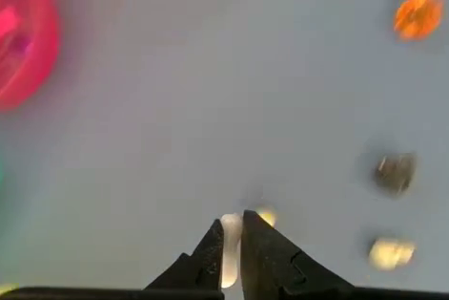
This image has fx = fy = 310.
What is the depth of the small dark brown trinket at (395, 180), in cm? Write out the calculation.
Actual size ~ 2.4 cm
Endpoints: (395, 156), (395, 194)
Apparent size = 194 - 156 = 38 px
Depth = focal length * actual size / apparent size = 310 * 2.4 / 38 = 19.6 cm
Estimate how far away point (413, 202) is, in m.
0.201
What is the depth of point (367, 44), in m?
0.192
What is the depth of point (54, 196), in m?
0.208
